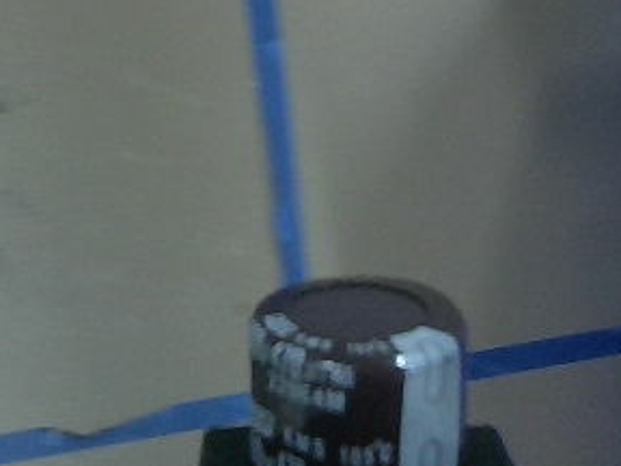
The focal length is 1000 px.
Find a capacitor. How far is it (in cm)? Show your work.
Position in the image: (359, 357)
Edge pixels: (250, 456), (455, 459)
Size in the image = √((455 − 250)² + (459 − 456)²) = 205 px
True size ≈ 2.6 cm
Depth = focal length × true size / size in the image = 1000 × 2.6 / 205 = 12.7 cm
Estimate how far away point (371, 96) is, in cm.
32.1
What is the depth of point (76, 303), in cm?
31.5
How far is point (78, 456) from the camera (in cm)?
31.9
